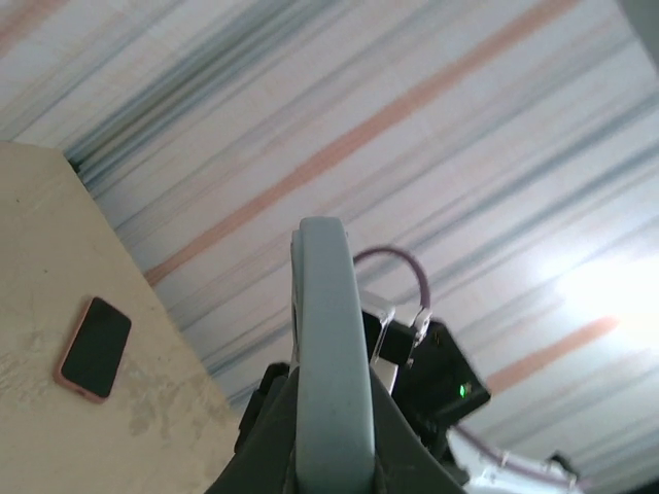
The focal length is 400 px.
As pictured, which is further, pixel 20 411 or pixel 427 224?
pixel 427 224

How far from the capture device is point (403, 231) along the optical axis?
0.737 metres

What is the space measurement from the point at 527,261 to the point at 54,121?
83.7 cm

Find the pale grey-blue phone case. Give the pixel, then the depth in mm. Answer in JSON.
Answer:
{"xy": [330, 350], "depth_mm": 70}

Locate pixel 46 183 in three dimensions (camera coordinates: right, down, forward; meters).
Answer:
(-0.445, -0.097, 0.635)

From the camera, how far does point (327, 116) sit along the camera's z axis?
72.6 cm

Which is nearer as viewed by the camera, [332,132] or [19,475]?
[19,475]

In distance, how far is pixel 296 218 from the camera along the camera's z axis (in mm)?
754

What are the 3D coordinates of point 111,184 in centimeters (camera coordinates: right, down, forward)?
(-41.8, -11.7, 78.1)

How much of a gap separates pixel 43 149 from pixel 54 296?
0.973 ft

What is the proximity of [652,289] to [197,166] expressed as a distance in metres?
0.856

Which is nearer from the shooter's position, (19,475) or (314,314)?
(314,314)

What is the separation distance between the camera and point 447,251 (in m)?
0.733

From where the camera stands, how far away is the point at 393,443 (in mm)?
63

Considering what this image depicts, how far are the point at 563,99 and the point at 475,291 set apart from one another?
0.367m

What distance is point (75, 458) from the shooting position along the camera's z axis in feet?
1.427

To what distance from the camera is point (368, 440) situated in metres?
0.061

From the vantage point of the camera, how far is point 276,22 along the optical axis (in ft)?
2.294
